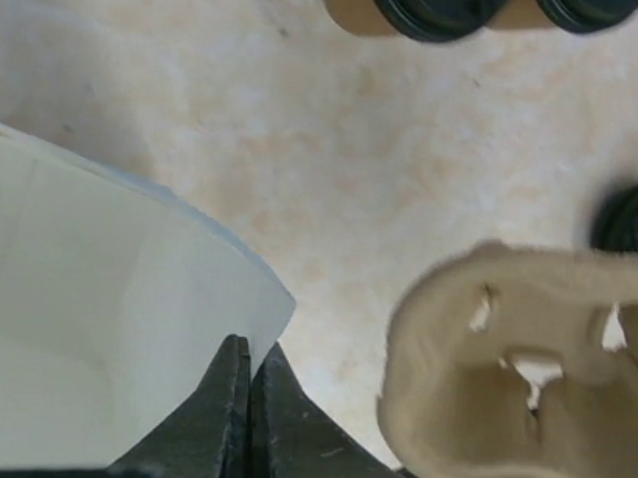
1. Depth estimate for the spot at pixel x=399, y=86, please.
0.455 meters
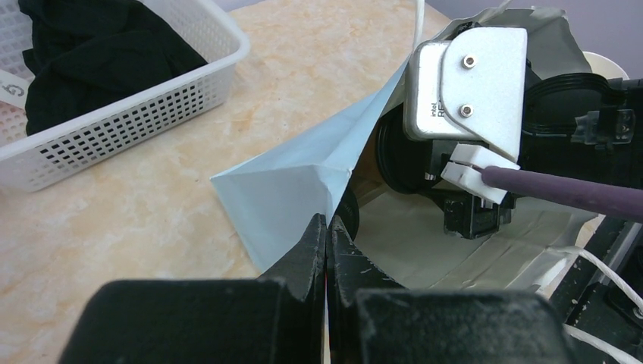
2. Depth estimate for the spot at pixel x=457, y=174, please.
0.122 meters
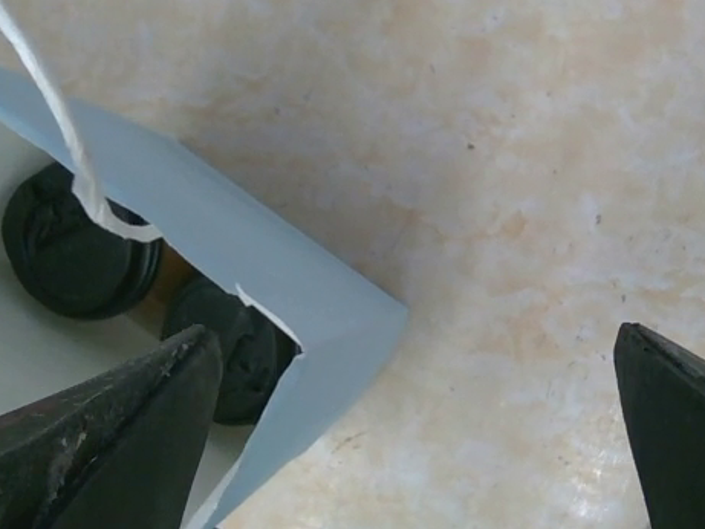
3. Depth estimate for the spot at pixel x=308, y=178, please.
0.480 meters
